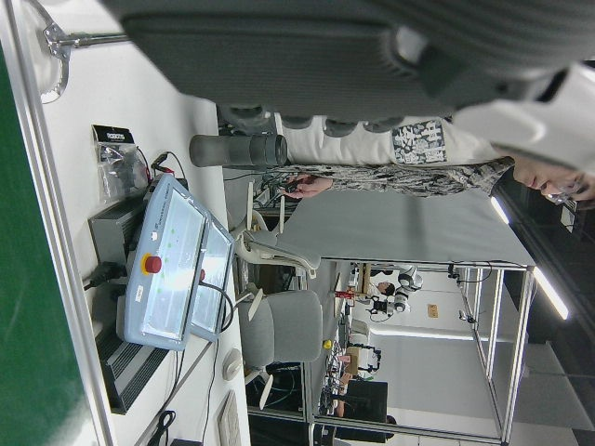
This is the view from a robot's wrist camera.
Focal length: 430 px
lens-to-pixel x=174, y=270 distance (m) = 0.81
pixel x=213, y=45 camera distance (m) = 0.08
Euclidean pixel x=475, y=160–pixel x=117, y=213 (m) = 0.97
